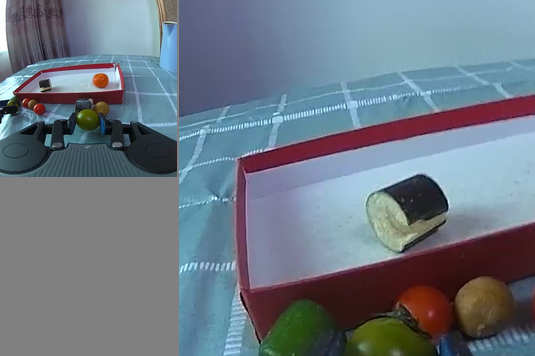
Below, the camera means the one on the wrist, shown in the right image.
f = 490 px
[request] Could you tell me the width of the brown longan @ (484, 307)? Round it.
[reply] 0.03m
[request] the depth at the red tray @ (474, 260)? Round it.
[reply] 0.22m
